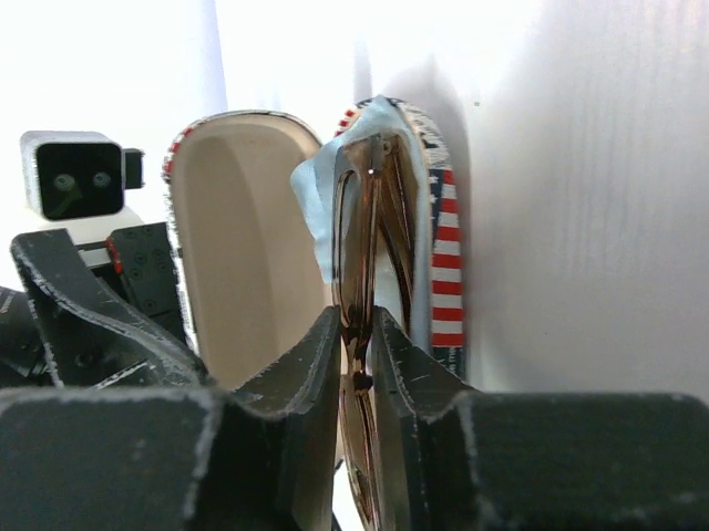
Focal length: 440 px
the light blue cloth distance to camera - 151 millimeters
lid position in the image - (x=238, y=243)
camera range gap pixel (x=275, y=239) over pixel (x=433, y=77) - 21 millimeters
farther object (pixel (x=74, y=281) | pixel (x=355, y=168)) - pixel (x=74, y=281)
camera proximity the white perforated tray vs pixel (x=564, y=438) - white perforated tray not visible
